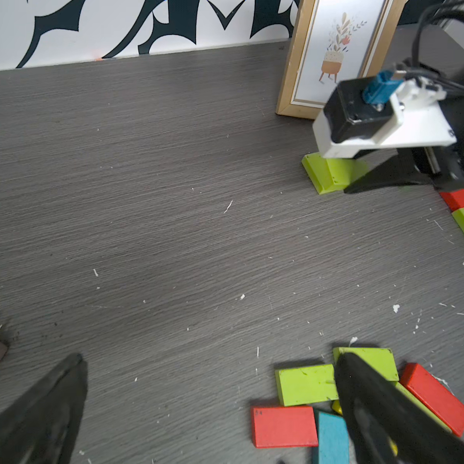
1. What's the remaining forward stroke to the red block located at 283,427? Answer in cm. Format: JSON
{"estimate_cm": 7.3}
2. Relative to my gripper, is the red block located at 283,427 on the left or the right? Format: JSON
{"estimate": "right"}
